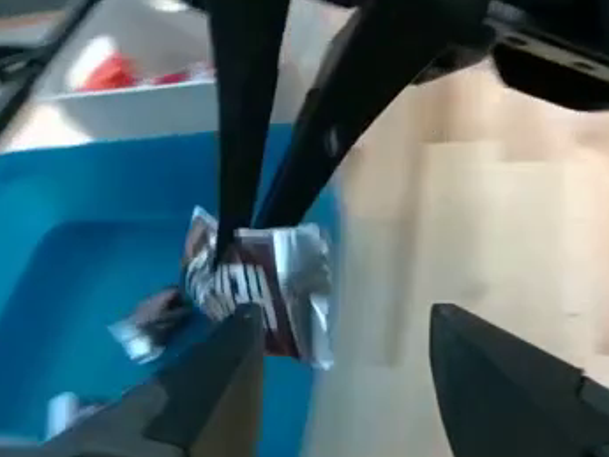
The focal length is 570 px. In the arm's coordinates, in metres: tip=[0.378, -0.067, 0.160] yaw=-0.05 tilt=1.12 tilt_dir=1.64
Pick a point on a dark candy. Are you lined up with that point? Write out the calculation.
Dark candy: pixel (263, 283)
Spot straight below the gripper: below the image
Error right in the image ≈ -0.020 m
Error up in the image ≈ 0.019 m
Image right, in the arm's axes = (cos(yaw), sin(yaw)) = (cos(-0.05), sin(-0.05)) = (0.999, -0.050)
Image up, in the arm's axes = (-sin(yaw), cos(yaw)) = (0.050, 0.999)
Move = error right · image right + error up · image up = -0.020 · (0.999, -0.050) + 0.019 · (0.050, 0.999) = (-0.019, 0.020) m
New position = tip + move = (0.378, -0.067) + (-0.019, 0.020) = (0.359, -0.047) m
Length of the move = √((-0.019)² + 0.020²) = 0.028 m
Lined up (within 0.02 m)? 0.028 ≥ 0.02, so no
